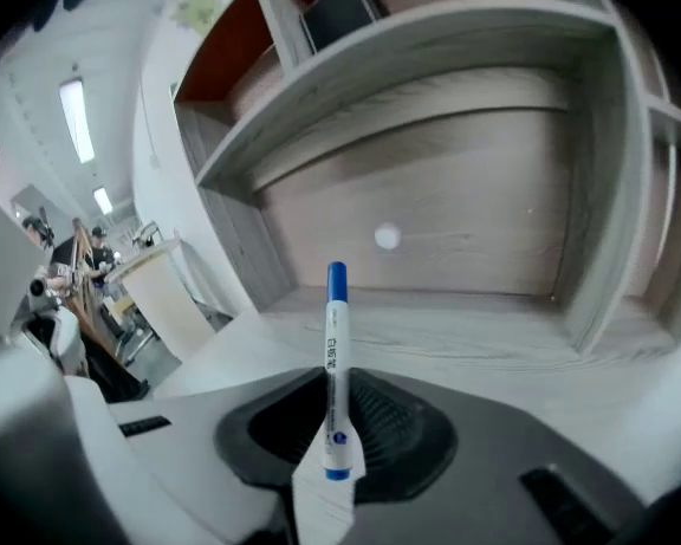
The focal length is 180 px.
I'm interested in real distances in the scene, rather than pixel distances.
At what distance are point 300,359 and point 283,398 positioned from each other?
0.220 metres

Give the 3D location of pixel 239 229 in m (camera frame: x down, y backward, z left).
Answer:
(-0.107, -0.404, 0.247)

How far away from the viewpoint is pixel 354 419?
0.091 m

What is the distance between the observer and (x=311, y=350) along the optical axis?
282 millimetres

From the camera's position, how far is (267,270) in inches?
17.92

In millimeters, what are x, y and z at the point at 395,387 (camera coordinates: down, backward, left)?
(55, -75, -27)

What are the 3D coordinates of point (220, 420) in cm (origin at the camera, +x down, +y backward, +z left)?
(5.1, -4.4, 4.2)

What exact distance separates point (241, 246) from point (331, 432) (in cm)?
43.1

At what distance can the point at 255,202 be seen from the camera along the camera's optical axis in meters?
0.428

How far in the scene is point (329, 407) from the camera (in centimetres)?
9.4

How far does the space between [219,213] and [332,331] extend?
0.416m

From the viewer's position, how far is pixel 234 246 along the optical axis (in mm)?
397

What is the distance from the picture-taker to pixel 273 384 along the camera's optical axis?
79 millimetres

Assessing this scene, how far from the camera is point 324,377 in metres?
0.100

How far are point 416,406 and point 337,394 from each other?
57mm

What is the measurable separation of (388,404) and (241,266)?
43.8 centimetres

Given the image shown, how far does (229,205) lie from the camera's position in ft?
1.252
